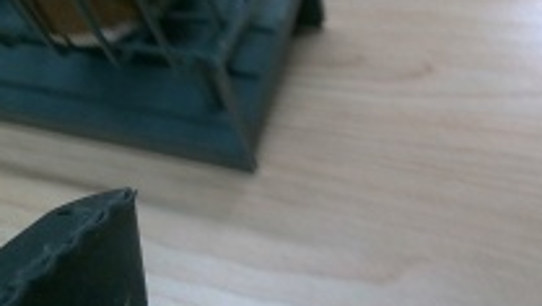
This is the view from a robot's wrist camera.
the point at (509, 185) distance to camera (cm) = 20.6
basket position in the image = (73, 84)
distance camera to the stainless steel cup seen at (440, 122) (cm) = No stainless steel cup in view
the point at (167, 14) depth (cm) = 24.9
